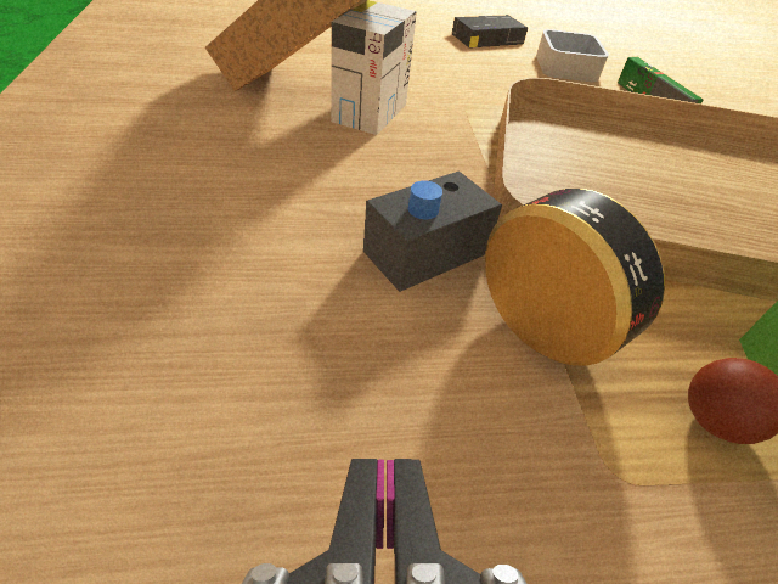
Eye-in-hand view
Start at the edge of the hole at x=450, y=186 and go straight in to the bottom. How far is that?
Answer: 4 millimetres.
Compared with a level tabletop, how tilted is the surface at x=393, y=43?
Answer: 90°.
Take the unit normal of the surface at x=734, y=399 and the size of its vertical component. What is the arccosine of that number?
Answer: 51°.
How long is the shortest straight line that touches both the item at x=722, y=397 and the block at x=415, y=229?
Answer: 133 millimetres.
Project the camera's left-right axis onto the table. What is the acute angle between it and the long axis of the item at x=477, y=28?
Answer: 23°.
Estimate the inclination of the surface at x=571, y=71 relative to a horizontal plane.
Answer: 90°.
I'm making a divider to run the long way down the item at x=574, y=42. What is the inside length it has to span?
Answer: 64 millimetres.
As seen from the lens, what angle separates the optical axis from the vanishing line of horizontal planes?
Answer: 46°.
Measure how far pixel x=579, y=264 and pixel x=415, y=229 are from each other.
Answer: 90 millimetres.
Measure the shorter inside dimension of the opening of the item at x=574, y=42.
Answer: 57 millimetres.
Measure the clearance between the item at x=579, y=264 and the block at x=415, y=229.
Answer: 22 millimetres.
